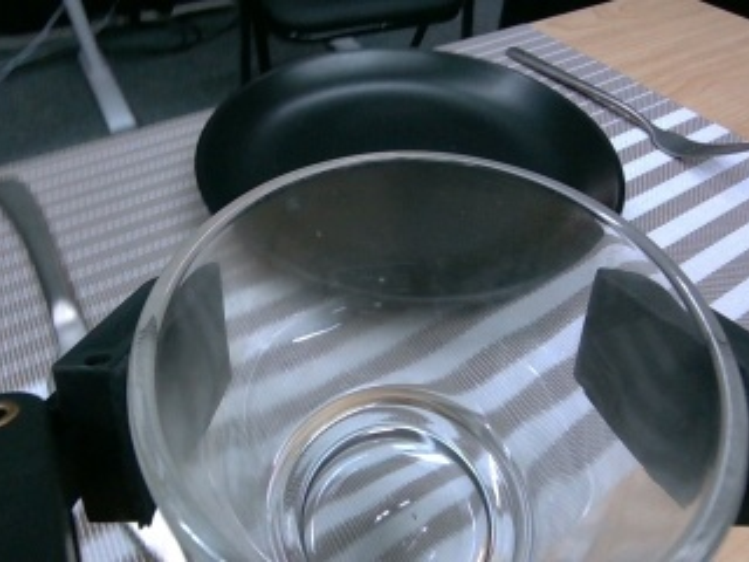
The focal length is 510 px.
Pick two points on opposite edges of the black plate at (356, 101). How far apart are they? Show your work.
Real size ≈ 21.0 cm
Opposite edges: (205, 129), (602, 131)
Size in pixels = sqrt((602 - 205)^2 + (131 - 129)^2) = 397 px
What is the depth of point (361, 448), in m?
0.129
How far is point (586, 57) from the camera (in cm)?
38.3
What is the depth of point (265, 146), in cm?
27.7
